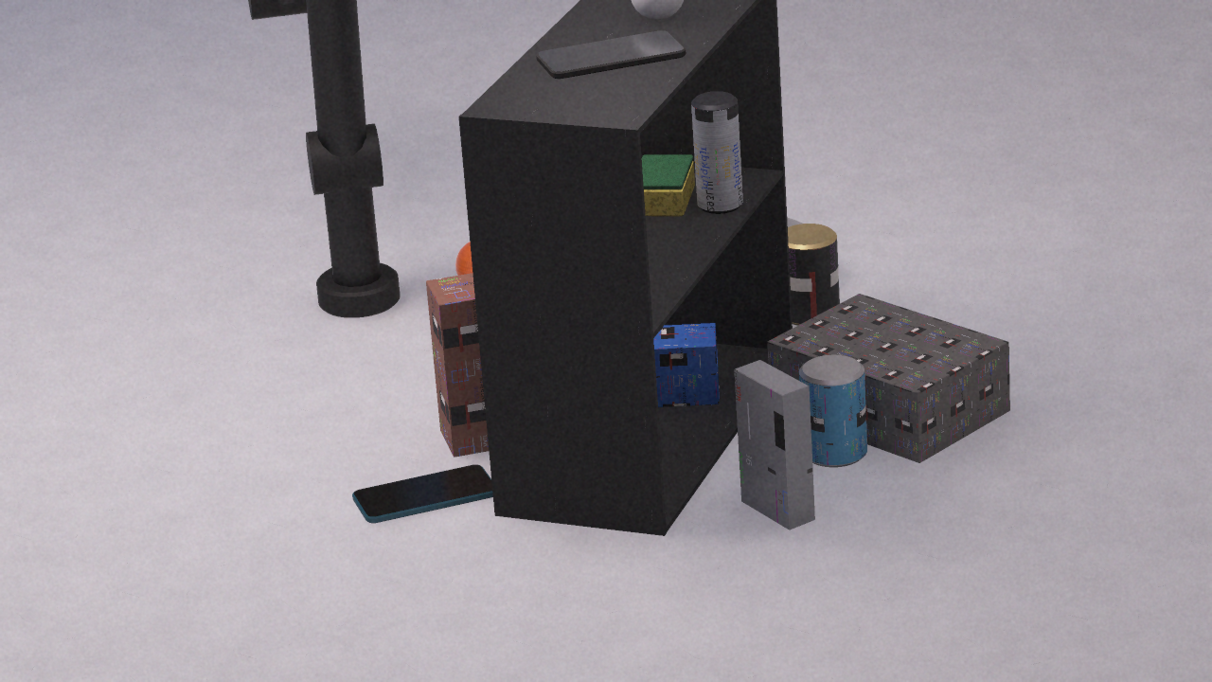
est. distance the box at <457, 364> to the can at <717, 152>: 0.38 metres
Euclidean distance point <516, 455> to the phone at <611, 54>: 0.45 metres
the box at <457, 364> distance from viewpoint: 3.95 metres
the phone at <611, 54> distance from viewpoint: 3.77 metres
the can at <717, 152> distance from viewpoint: 3.93 metres
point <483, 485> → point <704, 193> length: 0.42 metres
